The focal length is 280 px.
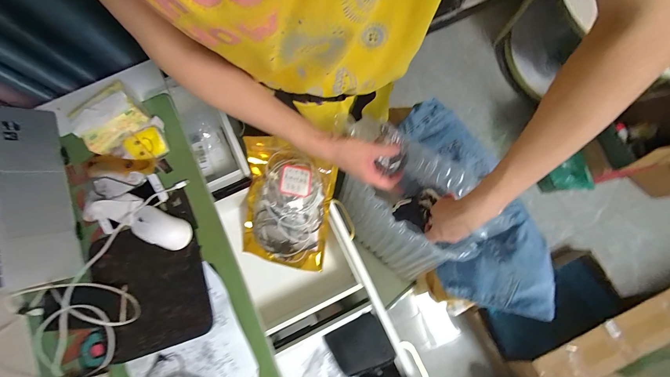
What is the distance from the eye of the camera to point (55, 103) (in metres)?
0.603

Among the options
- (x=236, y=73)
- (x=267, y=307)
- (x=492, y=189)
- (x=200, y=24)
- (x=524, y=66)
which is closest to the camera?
(x=200, y=24)

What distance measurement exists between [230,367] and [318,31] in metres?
0.560

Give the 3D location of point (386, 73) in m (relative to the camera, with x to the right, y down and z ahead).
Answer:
(0.064, -0.141, 0.348)

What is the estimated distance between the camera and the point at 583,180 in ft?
3.602

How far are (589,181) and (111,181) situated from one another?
150.1 cm

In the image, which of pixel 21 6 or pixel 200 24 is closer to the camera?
pixel 200 24

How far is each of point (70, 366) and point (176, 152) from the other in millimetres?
430

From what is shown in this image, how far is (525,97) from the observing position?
1427mm

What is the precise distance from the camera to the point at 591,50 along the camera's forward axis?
22.7 cm

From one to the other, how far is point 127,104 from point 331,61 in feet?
1.541

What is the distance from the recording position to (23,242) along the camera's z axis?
1.614ft

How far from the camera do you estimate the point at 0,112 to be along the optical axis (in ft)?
1.763

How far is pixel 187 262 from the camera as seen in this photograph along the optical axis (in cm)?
55.2

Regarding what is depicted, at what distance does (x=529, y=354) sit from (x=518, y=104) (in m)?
1.137

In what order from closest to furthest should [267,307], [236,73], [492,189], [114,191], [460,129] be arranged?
1. [492,189]
2. [236,73]
3. [460,129]
4. [114,191]
5. [267,307]

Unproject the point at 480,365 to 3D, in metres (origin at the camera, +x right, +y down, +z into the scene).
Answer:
(0.619, 0.753, 1.207)

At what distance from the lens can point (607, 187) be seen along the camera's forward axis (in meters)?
1.475

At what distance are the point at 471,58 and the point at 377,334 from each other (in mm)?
1542

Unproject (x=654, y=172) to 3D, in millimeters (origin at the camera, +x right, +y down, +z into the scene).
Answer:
(1310, -67, 1158)

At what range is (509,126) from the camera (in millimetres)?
1463

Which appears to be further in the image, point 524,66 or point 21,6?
point 524,66

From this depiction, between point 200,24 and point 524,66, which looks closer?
point 200,24
